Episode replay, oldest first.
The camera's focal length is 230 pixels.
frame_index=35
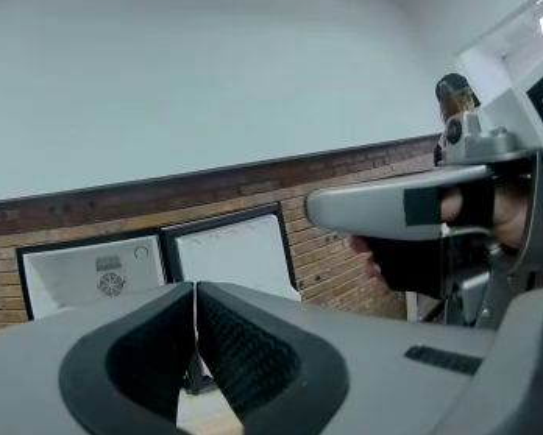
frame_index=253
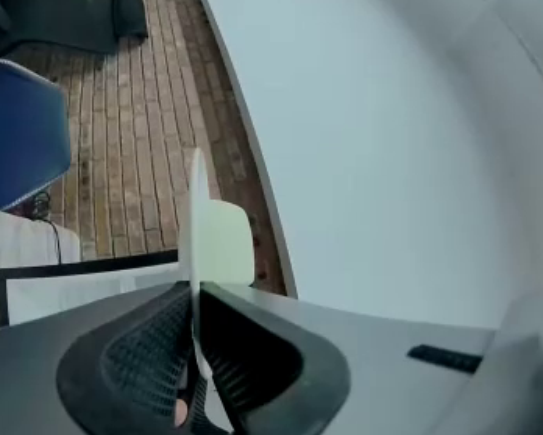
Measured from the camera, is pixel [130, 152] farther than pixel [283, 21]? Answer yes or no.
no
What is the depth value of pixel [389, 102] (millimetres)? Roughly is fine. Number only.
998
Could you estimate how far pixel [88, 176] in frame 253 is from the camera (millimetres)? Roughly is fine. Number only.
668
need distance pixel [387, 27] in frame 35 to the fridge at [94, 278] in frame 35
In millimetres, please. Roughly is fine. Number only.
2689
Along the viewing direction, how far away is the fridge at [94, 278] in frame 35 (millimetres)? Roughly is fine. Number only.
643
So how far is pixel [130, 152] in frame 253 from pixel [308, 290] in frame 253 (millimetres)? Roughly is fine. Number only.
769
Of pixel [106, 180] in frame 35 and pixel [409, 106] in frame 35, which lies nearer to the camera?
pixel [106, 180] in frame 35
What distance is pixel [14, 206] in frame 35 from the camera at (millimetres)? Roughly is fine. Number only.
628
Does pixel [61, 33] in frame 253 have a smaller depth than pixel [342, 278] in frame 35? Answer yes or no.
yes
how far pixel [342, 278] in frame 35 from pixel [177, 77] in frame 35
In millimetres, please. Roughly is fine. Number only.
1370
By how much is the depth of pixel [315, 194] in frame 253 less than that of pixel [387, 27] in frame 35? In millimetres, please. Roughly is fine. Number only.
902
